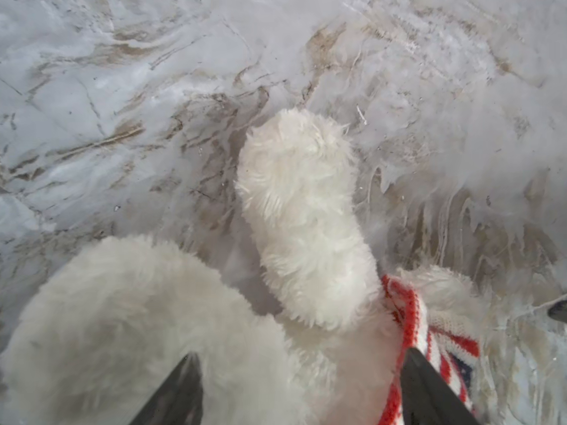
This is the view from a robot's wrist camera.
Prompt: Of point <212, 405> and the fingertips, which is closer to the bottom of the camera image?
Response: point <212, 405>

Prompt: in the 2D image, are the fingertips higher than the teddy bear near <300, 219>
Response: no

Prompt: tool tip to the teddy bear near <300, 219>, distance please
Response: about 7.6 centimetres

